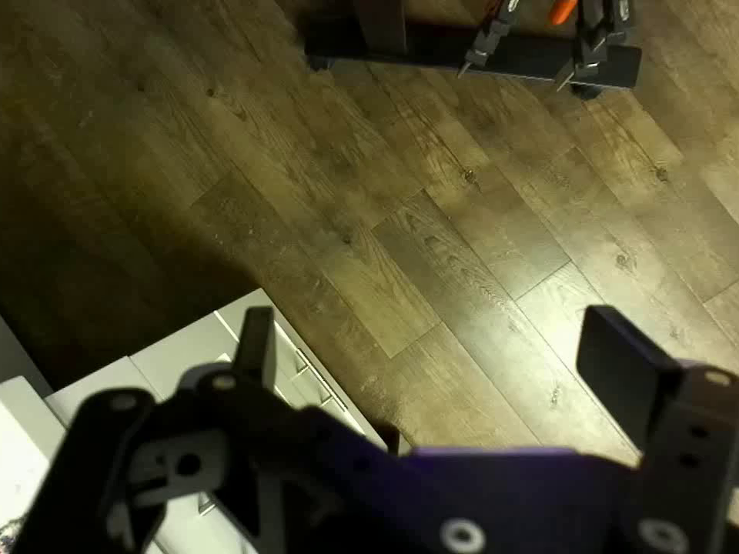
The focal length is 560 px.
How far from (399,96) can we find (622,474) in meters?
1.23

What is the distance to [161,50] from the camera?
1296 mm

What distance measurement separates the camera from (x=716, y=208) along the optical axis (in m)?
1.23

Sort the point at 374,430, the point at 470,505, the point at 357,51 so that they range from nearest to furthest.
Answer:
the point at 470,505
the point at 357,51
the point at 374,430

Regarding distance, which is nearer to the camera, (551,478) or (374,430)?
(551,478)

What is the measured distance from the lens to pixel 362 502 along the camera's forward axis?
77mm

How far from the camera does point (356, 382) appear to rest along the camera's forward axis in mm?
1353

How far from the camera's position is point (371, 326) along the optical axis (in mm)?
1329

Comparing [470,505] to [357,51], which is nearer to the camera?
[470,505]

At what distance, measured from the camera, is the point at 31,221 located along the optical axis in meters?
1.40

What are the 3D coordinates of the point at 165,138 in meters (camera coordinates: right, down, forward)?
(-0.489, -0.334, 1.323)

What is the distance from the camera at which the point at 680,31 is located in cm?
119.5

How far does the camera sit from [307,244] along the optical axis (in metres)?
1.31

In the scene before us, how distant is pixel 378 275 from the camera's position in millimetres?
1310

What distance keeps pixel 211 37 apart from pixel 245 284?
578 millimetres

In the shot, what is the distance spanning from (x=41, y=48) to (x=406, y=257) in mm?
1030

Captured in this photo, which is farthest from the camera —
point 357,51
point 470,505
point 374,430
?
point 374,430

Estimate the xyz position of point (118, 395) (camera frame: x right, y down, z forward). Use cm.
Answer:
(-4.7, 2.2, 10.3)

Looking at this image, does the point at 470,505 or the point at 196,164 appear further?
the point at 196,164

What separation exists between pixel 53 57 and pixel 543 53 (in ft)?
3.75

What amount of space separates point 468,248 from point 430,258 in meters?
0.09

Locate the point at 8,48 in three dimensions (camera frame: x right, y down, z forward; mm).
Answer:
(-896, -570, 1341)

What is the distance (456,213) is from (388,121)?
0.835 feet
